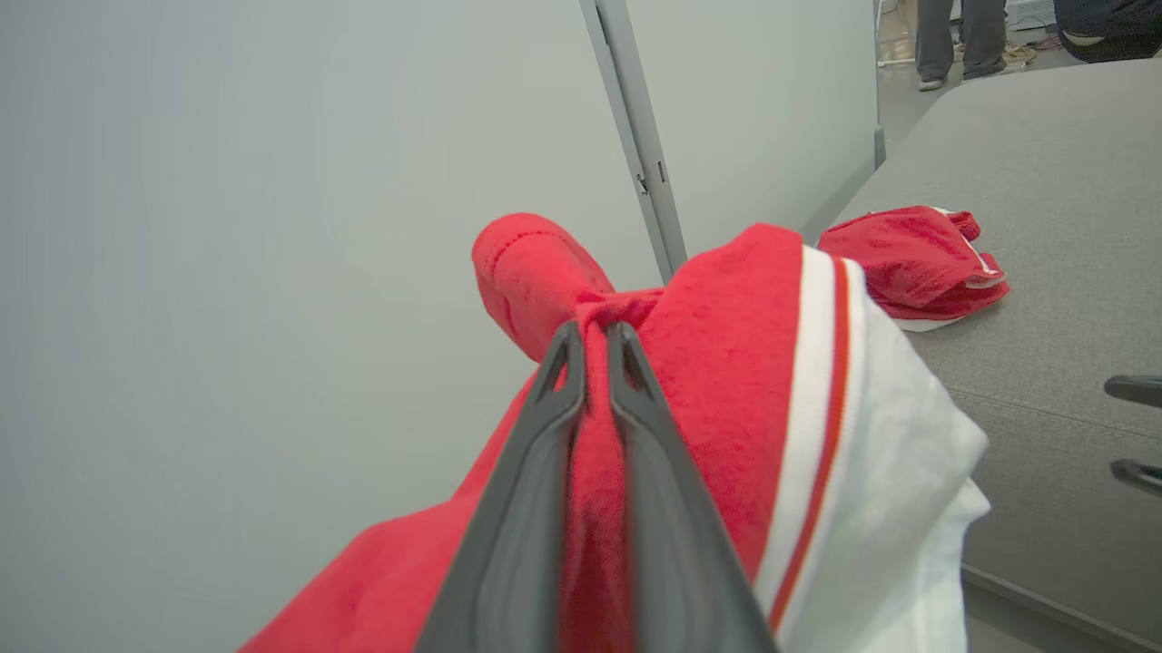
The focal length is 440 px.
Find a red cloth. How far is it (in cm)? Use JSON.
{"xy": [933, 279], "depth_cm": 39.8}
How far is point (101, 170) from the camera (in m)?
0.298
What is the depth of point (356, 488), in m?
0.479
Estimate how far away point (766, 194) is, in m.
0.918
